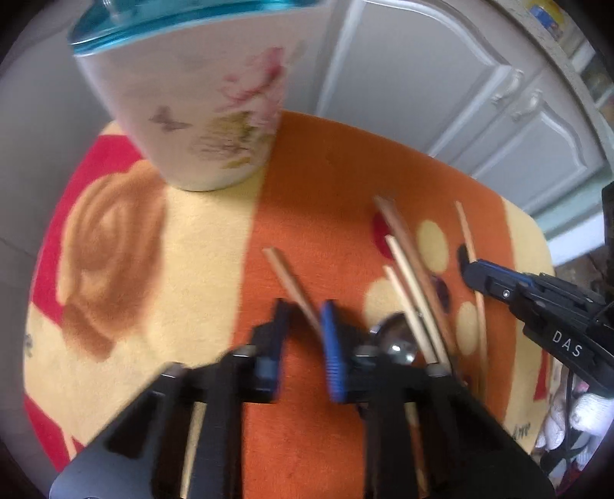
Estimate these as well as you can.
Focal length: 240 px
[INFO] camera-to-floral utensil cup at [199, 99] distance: 6.9cm.
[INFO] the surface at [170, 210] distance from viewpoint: 13.4cm.
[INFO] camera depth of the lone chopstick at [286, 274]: 13.5cm.
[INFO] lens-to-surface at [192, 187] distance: 13.5cm.
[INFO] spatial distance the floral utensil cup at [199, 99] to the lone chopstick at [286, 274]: 10.0cm.
